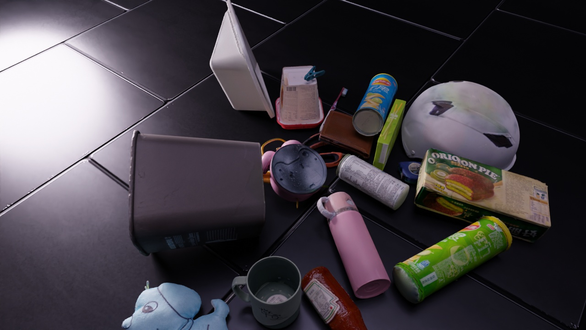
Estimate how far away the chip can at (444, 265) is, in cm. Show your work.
Edges: (397, 288), (508, 228)
Physical size across the line of sight: about 22.1 cm
Size in the image = sqrt((508 - 397)^2 + (288 - 228)^2) = 126 px
Focal length: about 420 px
Depth = focal length * physical size / size in the image = 420 * 22.1 / 126 = 73.7 cm
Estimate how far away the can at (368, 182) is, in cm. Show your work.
Edges: (339, 163), (405, 199)
Physical size across the line of sight: about 15.6 cm
Size in the image = sqrt((405 - 339)^2 + (199 - 163)^2) = 75 px
Depth = focal length * physical size / size in the image = 420 * 15.6 / 75 = 87.4 cm
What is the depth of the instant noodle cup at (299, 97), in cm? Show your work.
Edges: (299, 66), (299, 128)
Physical size across the line of sight: about 15.1 cm
Size in the image = 128 - 66 = 62 px
Depth = focal length * physical size / size in the image = 420 * 15.1 / 62 = 102.3 cm
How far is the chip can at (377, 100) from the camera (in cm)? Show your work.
Edges: (388, 74), (362, 135)
Physical size across the line of sight: about 15.8 cm
Size in the image = sqrt((388 - 362)^2 + (135 - 74)^2) = 66 px
Depth = focal length * physical size / size in the image = 420 * 15.8 / 66 = 100.5 cm
